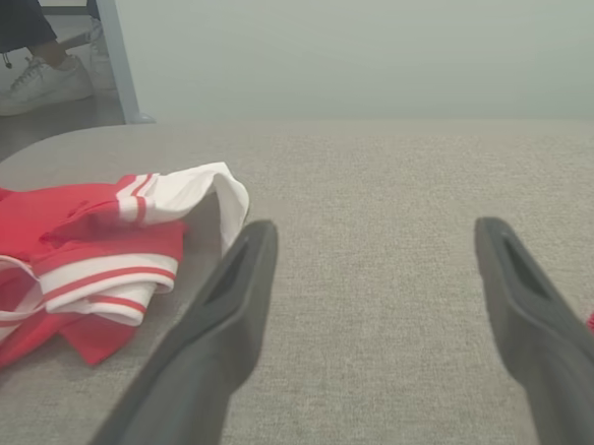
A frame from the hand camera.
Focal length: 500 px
Judging from the image, how far is the spot at pixel (13, 194) from the spot at pixel (306, 241)? Use m. Number only.
=> 0.215
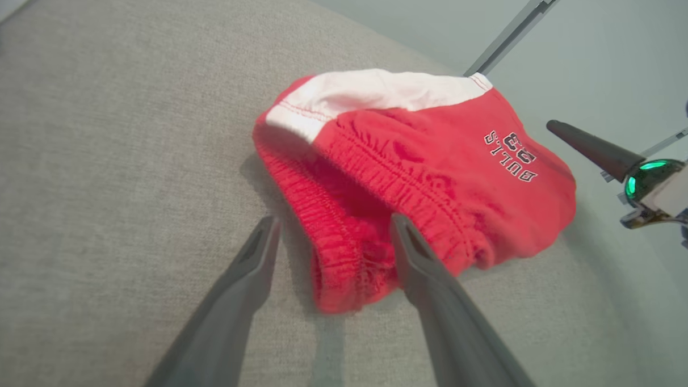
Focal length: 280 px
Judging from the image, how far is the spot at pixel (580, 333) from the spot at pixel (268, 79)? Use m. Number only.
=> 0.317
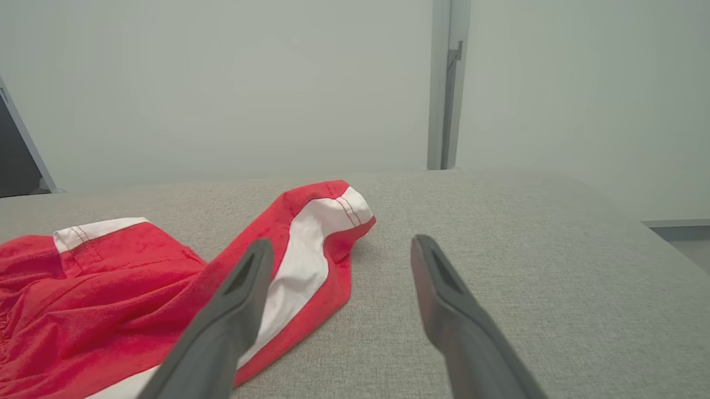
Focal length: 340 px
Judging from the image, how far is the spot at pixel (564, 283) from the spot at pixel (94, 134)? Use m. Number only.
=> 0.968
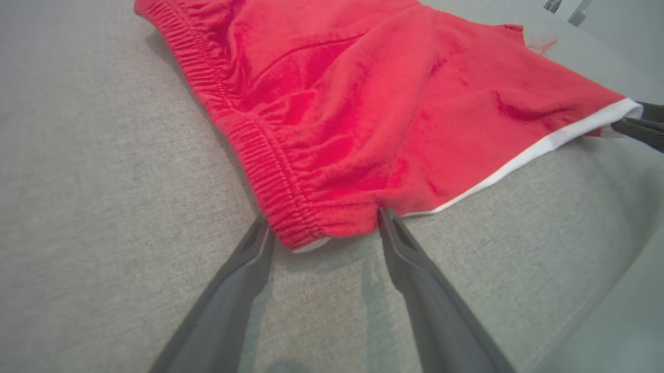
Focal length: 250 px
Judging from the image, how far is the spot at pixel (357, 119) from the spot at pixel (399, 226)? Use m. Number only.
=> 0.065
